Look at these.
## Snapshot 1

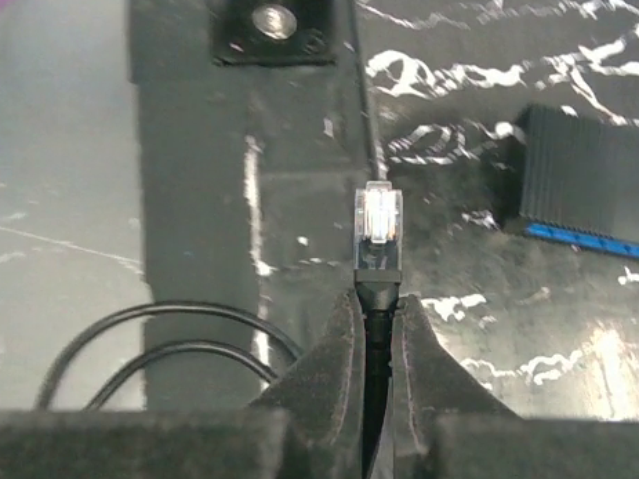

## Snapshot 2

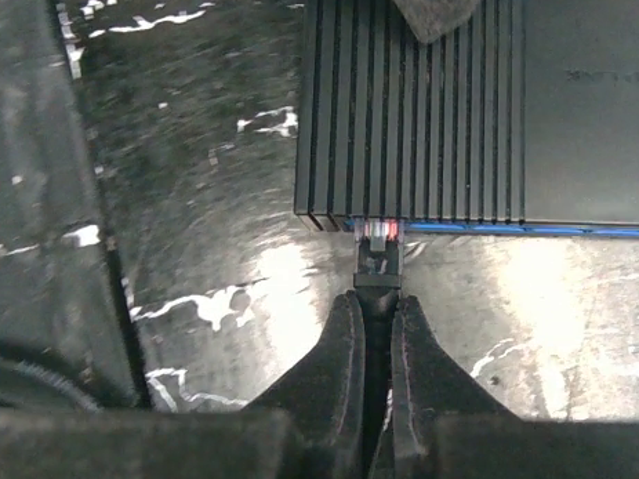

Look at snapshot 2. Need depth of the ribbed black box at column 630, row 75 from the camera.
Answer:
Depth: 12.6 centimeters.
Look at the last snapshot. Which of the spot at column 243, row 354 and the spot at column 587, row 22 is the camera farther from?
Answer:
That's the spot at column 243, row 354.
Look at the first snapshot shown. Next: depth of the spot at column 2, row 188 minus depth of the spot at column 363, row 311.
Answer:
The spot at column 2, row 188 is 17.5 centimeters farther back.
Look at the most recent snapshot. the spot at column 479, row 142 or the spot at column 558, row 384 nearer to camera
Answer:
I'd say the spot at column 479, row 142.
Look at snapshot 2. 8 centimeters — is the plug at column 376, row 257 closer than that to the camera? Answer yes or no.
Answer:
No
